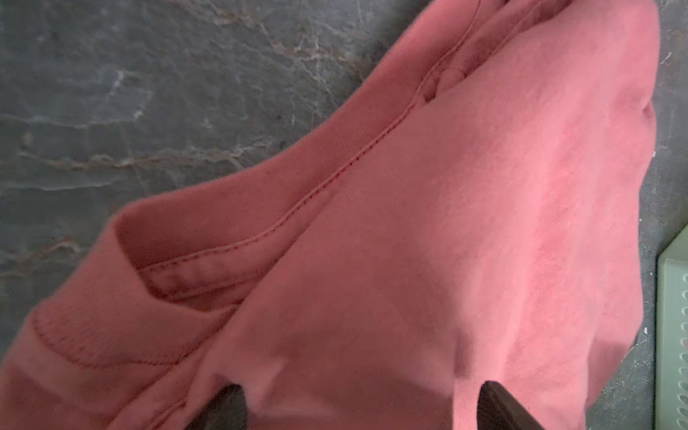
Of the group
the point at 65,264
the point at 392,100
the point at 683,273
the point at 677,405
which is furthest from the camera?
the point at 677,405

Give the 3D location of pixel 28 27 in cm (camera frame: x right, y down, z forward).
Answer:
(-6.7, -3.7, 7.3)

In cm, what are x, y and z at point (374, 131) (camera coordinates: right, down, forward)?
(1.1, -2.6, 10.7)

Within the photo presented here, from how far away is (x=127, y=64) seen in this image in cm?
8.1

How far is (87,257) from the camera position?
0.081m

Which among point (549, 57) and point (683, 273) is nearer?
point (549, 57)

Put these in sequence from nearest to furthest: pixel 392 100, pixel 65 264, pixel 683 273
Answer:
pixel 65 264 < pixel 392 100 < pixel 683 273

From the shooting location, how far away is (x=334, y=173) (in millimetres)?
102

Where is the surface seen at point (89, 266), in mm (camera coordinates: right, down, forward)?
(-61, 12, 80)

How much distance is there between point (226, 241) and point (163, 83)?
0.041m

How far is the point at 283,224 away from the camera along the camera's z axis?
3.81 inches

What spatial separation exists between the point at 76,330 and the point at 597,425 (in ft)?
1.095

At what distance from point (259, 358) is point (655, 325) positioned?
0.362 meters

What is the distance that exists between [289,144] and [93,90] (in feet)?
0.156

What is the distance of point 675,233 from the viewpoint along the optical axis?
0.861ft

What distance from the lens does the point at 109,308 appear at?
0.079 meters

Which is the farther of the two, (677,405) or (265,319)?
(677,405)

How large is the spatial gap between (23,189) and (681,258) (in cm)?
37.8

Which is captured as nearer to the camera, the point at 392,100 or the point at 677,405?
the point at 392,100

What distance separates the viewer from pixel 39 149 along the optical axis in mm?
76

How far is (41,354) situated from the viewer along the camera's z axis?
0.074 metres

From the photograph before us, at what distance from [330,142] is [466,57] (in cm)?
5.8

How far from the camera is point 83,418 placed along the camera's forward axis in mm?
79
